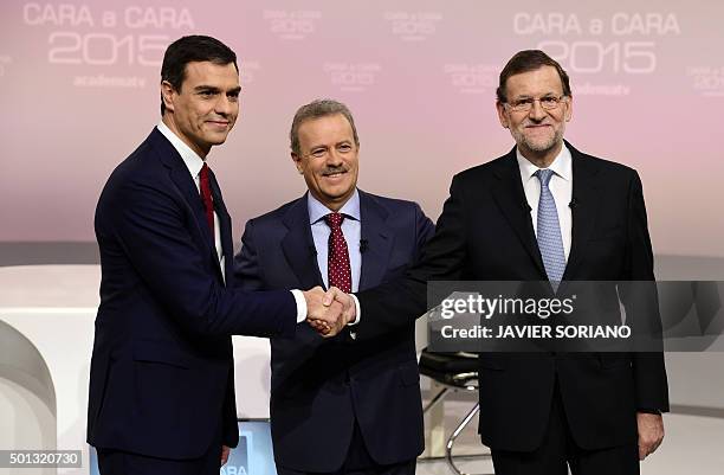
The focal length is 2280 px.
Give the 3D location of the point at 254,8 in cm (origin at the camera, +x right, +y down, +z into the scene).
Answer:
(-57, -122, 1216)

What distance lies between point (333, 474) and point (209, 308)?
2.09ft

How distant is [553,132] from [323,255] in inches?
26.7

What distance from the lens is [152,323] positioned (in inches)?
195

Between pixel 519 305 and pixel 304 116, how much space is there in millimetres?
707

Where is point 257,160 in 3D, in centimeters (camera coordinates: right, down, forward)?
(-58, -42, 1255)

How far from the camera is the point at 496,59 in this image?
1229cm

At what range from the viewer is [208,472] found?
5.16 meters

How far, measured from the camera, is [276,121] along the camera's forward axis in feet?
40.8

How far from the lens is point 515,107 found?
5.40m

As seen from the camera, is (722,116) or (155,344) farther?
(722,116)

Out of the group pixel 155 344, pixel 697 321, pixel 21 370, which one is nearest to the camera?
pixel 155 344

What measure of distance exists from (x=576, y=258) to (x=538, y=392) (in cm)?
32

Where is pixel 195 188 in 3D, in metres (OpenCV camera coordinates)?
(-0.37, -0.11, 5.11)

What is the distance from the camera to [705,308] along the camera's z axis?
11859 mm

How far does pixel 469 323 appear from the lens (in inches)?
236

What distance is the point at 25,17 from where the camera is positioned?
12219 mm

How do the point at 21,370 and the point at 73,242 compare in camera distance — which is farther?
the point at 73,242

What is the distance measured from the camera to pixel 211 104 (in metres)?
5.11

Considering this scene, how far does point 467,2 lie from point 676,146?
1.51 meters

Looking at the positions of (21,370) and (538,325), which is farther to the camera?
(21,370)

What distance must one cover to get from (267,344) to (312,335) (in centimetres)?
189

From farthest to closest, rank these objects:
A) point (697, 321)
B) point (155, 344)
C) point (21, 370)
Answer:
1. point (697, 321)
2. point (21, 370)
3. point (155, 344)
